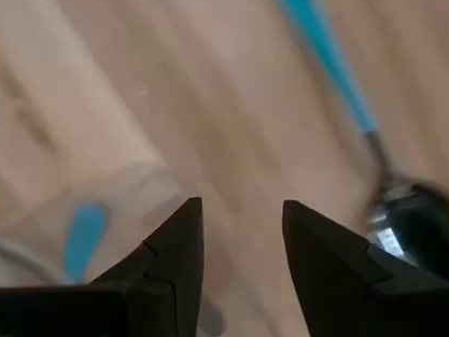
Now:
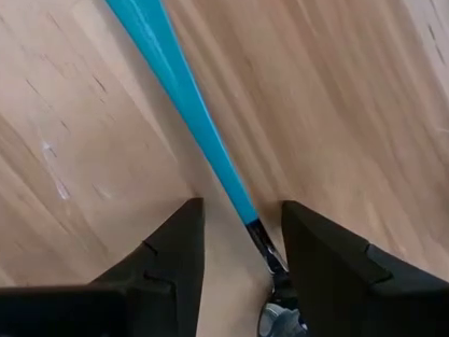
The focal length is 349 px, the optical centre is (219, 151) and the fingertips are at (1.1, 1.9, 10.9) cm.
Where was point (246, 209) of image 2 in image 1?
[367, 120]
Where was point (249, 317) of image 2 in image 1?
[361, 214]
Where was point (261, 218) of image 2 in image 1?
[375, 128]
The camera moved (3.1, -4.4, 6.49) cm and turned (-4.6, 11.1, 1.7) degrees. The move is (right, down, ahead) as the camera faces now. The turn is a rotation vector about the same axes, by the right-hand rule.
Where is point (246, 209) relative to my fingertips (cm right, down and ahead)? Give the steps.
Match in image 1: (367, 120)
Lens distortion: small
Corrected for the turn = (367, 120) rotated by (4.6, -11.1, -1.7) degrees = (292, 91)
Shift in y = 91 - 209 = -118 px
Pixels from centre = 91 - 151 = -60 px
Depth = (focal length × move down - pixels from centre × move ahead) / shift = (349 × (-4.4) - (-60) × 6.49) / (-118) = (-1535.6 - (-389.4)) / (-118) = -1146.2 / (-118) = 9.7 cm
Right of the camera = (x - centre x) × depth / focal length = (246 - 219) × 9.7 / 349 = 0.8 cm
Down from the camera = (y - centre y) × depth / focal length = (209 - 151) × 9.7 / 349 = 1.6 cm
Offset = (right, down, depth) - fingertips = (0.8, 1.6, 9.7) - (1.1, 1.9, 10.9) = (-0.3, -0.3, -1.2) cm
Between the fingers? yes
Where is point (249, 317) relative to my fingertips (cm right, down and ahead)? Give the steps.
Match in image 1: (361, 214)
Lens distortion: small
Corrected for the turn = (361, 214) rotated by (4.6, -11.1, -1.7) degrees = (287, 180)
Shift in y = 180 - 317 = -137 px
Pixels from centre = 180 - 151 = 29 px
Depth = (focal length × move down - pixels from centre × move ahead) / shift = (349 × (-4.4) - 29 × 6.49) / (-137) = (-1535.6 - 188.21) / (-137) = -1723.81 / (-137) = 12.6 cm
Right of the camera = (x - centre x) × depth / focal length = (249 - 219) × 12.6 / 349 = 1.1 cm
Down from the camera = (y - centre y) × depth / focal length = (317 - 151) × 12.6 / 349 = 6.0 cm
Offset = (right, down, depth) - fingertips = (1.1, 6.0, 12.6) - (1.1, 1.9, 10.9) = (0.0, 4.1, 1.7) cm
Between the fingers? no
